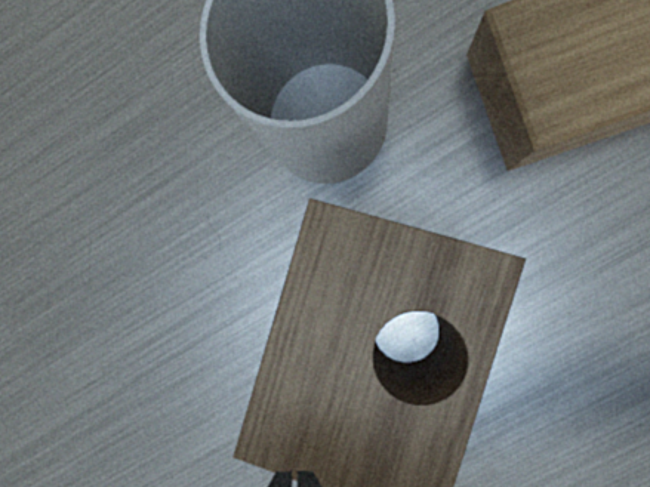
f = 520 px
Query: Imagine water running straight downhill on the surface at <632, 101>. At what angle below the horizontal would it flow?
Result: 1°
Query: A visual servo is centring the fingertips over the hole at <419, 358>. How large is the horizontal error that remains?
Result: 3.7 centimetres
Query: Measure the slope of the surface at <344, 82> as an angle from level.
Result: 0°
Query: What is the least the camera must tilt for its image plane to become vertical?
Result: 84°
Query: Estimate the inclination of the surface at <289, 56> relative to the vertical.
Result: 0°
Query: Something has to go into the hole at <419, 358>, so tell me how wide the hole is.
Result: 2.5 centimetres
